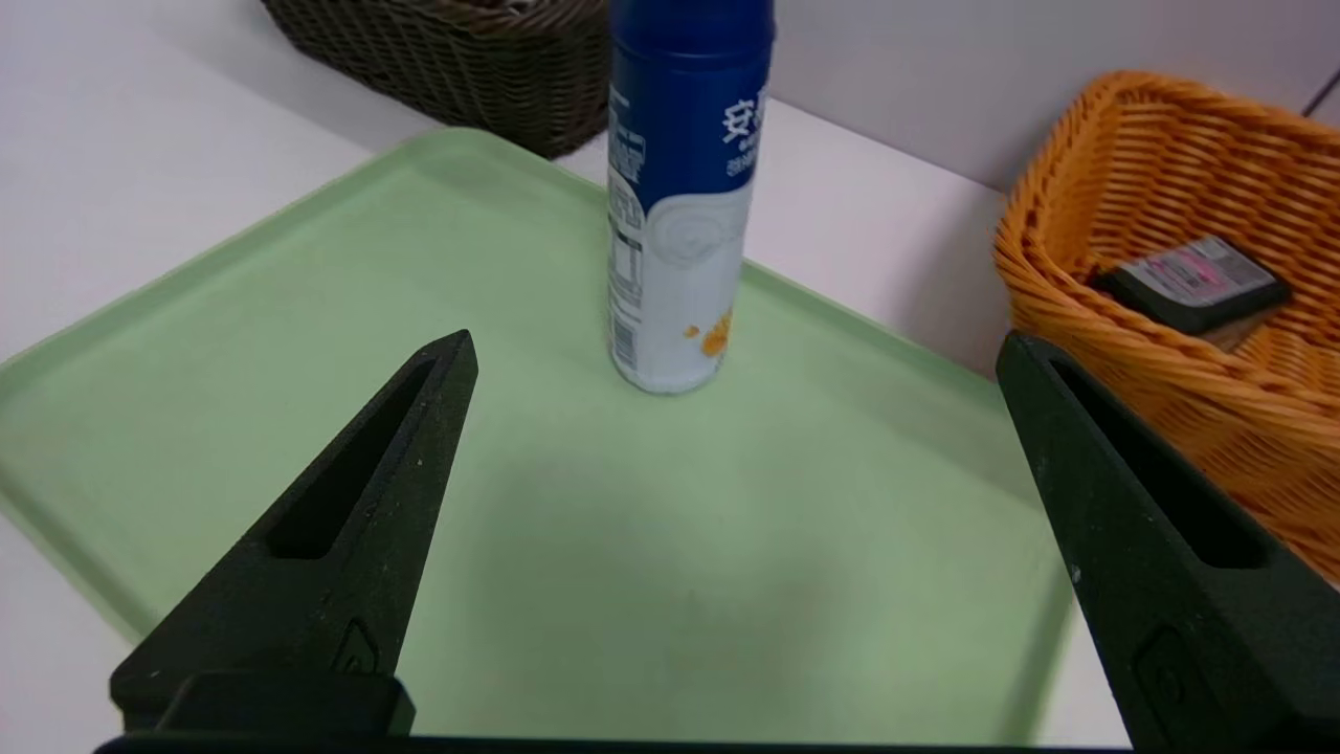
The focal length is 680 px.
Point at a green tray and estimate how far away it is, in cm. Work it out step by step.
Position in the image: (314, 345)
Opposite edges: (93, 314), (1066, 642)
Apparent size = √((1066 − 93)² + (642 − 314)²) = 1027 px
Actual size ≈ 40.7 cm
Depth = focal length × actual size / apparent size = 680 × 40.7 / 1027 = 26.9 cm
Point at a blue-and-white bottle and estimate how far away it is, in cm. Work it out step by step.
Position in the image: (682, 198)
Opposite edges: (608, 195), (750, 198)
Apparent size = √((750 − 608)² + (198 − 195)²) = 142 px
Actual size ≈ 4.7 cm
Depth = focal length × actual size / apparent size = 680 × 4.7 / 142 = 22.5 cm
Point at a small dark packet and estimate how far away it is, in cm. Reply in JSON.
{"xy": [1195, 282], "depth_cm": 27.5}
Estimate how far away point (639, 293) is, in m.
0.25
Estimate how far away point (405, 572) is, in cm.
8.7
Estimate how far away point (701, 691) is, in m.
0.22
